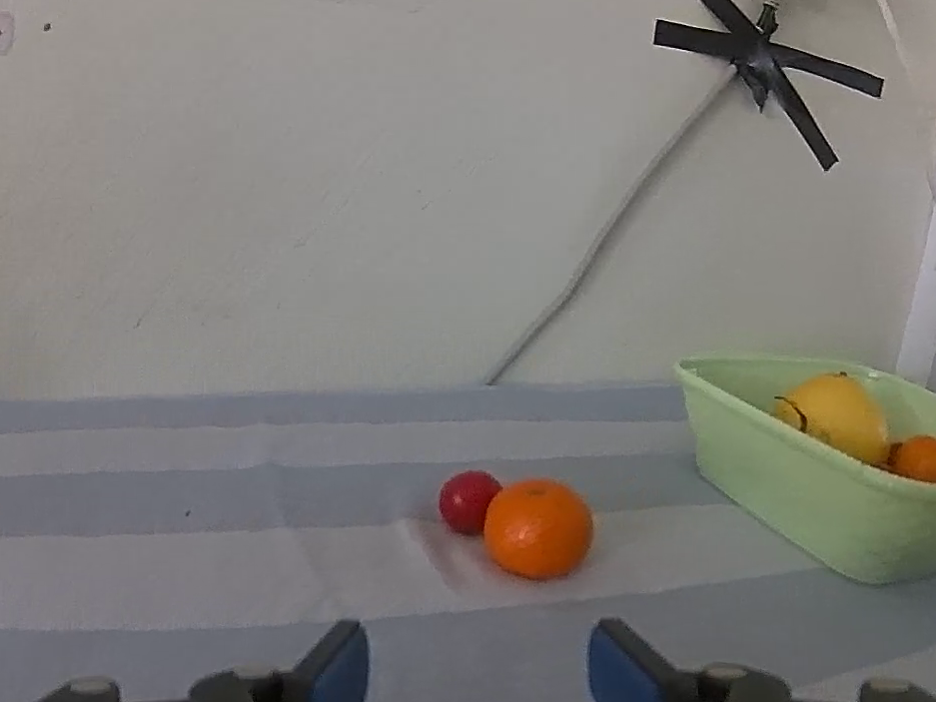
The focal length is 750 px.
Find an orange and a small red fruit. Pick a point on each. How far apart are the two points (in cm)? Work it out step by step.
Orange: at (538, 530), depth ≈ 25.2 cm
Small red fruit: at (468, 500), depth ≈ 27.8 cm
Offset across the image ≈ 2.6 cm
Depth offset = 27.8 - 25.2 = 2.6 cm
Distance = √(offset across the image² + depth offset²) = √(2.6² + 2.6²) = 3.7 cm
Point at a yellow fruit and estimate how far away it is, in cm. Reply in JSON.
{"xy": [838, 418], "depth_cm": 32.4}
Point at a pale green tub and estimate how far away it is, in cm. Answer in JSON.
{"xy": [903, 538], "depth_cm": 26.0}
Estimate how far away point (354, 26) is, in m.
0.364
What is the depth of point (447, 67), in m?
0.394
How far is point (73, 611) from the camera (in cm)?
20.8
